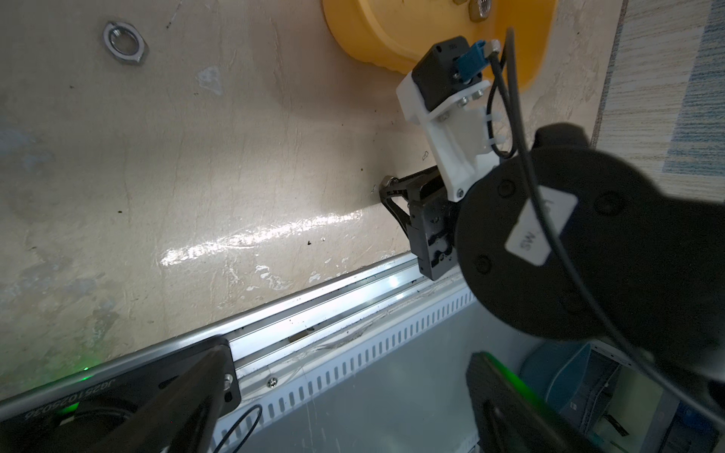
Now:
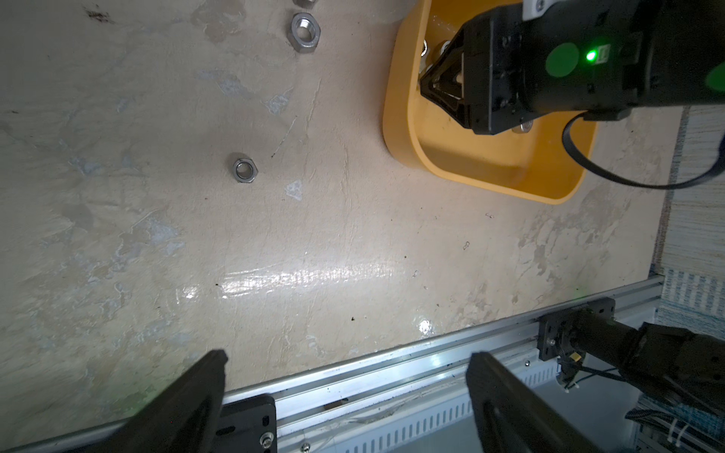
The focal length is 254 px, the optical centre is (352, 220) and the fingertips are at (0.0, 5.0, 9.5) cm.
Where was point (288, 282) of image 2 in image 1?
[223, 204]
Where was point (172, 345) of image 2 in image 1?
[71, 296]
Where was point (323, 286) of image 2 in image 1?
[269, 207]
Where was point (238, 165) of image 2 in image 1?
[112, 32]
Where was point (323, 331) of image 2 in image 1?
[276, 259]
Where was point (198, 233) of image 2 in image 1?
[72, 141]
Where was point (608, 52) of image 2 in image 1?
out of view
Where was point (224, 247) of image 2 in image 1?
[120, 160]
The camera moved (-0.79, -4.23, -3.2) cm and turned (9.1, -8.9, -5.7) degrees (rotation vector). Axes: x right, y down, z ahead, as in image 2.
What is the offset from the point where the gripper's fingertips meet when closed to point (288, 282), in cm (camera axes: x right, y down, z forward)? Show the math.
Same point in image 1: (223, 204)
Lens distortion: small, but non-square pixels can throw off triangulation
Depth: about 24.1 cm
Right of the camera: about -6.0 cm
Down from the camera: about 5.6 cm
Offset = (right, down, depth) - fingertips = (-6.0, 5.6, 24.1) - (0.0, 5.0, 9.5) = (-6.0, 0.6, 14.6) cm
If I closed now, would that point be between the fingertips? no
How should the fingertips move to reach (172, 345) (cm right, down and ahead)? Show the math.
Same point in image 1: (71, 296)
Lens distortion: small
Without the rotation = (71, 296) rotated by (-9.1, 8.9, 5.7) degrees = (129, 303)
Shift in x = 129 - 172 = -43 px
Pixels from centre = 129 - 352 = -223 px
Depth = (focal length * move right - pixels from centre * move ahead) / shift = (254 * (-0.79) - (-223) * (-3.2)) / (-43) = (-200.66 - 713.6) / (-43) = -914.26 / (-43) = 21.3 cm
Right of the camera: about -15.1 cm
Down from the camera: about 9.9 cm
Offset = (right, down, depth) - fingertips = (-15.1, 9.9, 21.3) - (0.0, 5.0, 9.5) = (-15.1, 4.9, 11.8) cm
If I closed now, would that point be between the fingertips? no
